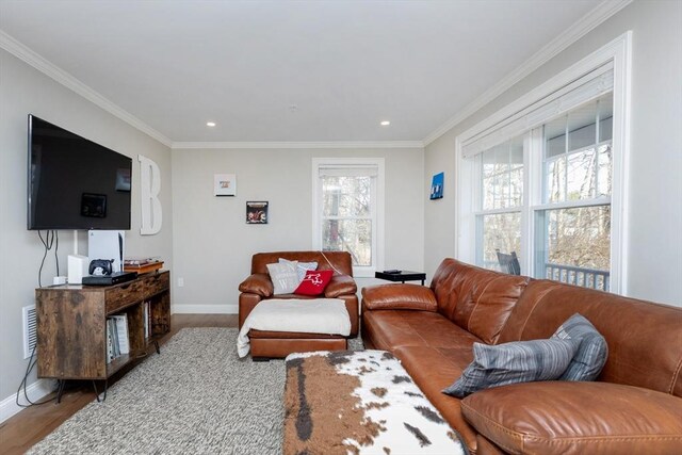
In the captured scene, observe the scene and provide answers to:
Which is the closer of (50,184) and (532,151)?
(50,184)

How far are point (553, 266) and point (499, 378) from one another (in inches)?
67.1

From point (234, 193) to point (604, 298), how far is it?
13.2 feet

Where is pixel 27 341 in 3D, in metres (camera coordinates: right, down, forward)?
(-2.11, 0.77, 2.10)

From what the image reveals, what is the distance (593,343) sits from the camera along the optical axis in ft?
3.63

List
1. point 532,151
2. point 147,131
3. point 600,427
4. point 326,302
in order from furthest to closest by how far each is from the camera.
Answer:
point 147,131 → point 326,302 → point 532,151 → point 600,427

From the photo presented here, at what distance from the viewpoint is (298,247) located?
435 centimetres

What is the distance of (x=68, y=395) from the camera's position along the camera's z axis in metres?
2.21

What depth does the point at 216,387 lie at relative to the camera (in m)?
2.26

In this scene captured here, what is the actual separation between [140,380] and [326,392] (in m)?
1.87

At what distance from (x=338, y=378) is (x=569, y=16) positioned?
2.39m

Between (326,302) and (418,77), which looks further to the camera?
(326,302)

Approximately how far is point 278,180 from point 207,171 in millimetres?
991

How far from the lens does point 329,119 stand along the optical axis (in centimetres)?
344

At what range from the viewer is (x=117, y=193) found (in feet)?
9.12

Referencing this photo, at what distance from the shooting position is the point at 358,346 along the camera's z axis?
3053 mm

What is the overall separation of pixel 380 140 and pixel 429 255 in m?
1.69

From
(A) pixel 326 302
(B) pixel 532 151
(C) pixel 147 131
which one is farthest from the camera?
(C) pixel 147 131

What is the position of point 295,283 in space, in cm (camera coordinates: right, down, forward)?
(-50, 63, 346)

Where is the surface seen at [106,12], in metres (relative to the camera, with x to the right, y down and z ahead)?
(-1.31, -1.20, 1.73)

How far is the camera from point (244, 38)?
6.48 feet

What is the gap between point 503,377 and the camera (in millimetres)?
1061
